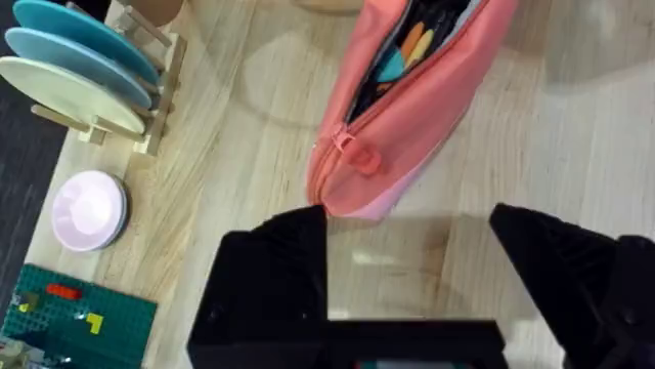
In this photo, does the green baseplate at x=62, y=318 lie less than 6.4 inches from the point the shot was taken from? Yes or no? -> no
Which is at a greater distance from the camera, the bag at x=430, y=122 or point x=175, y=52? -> point x=175, y=52
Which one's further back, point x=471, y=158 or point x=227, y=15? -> point x=227, y=15
